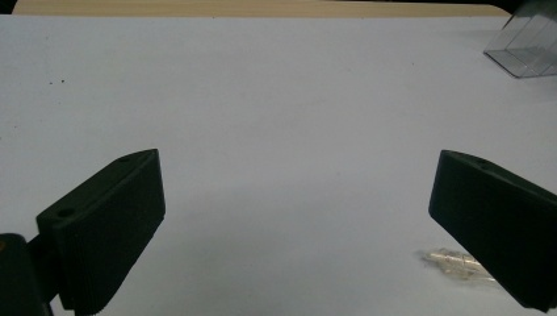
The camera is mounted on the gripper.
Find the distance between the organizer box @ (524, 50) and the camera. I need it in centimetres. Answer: Close to 36.6 centimetres.
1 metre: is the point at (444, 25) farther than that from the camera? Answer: Nope.
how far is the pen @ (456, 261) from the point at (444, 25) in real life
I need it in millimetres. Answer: That's roughly 378 millimetres.
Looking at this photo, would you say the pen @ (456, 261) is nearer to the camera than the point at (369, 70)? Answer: Yep.
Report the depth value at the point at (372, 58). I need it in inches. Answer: Around 12.8 inches.
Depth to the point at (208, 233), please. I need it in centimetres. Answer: Estimated at 16.7 centimetres.
